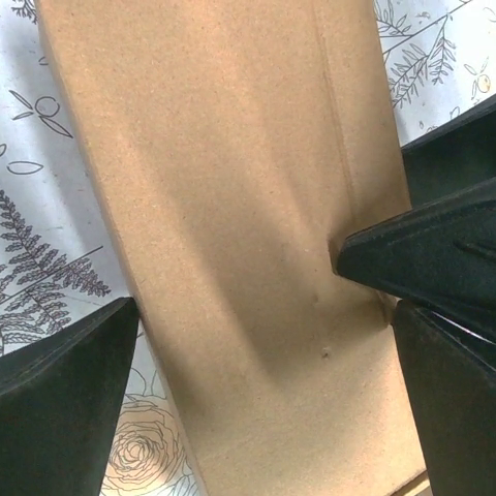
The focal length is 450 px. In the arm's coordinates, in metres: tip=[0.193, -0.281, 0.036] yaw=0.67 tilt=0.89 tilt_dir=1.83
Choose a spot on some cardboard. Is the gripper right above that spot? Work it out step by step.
Cardboard: pixel (225, 92)
Where the gripper would land: (268, 308)
Error right in the picture ≈ -0.022 m
Error up in the picture ≈ 0.063 m
Picture right, in the arm's axes = (cos(yaw), sin(yaw)) = (cos(0.67), sin(0.67)) = (0.784, 0.621)
Picture up, in the arm's axes = (-sin(yaw), cos(yaw)) = (-0.621, 0.784)
Move = error right * picture right + error up * picture up = -0.022 * (0.784, 0.621) + 0.063 * (-0.621, 0.784) = (-0.056, 0.036) m
Target = tip + move = (0.193, -0.281) + (-0.056, 0.036) = (0.137, -0.245) m
Distance to move = sqrt((-0.056)^2 + 0.036^2) = 0.067 m
Lined up (within 0.02 m)? 0.067 >= 0.02, so no
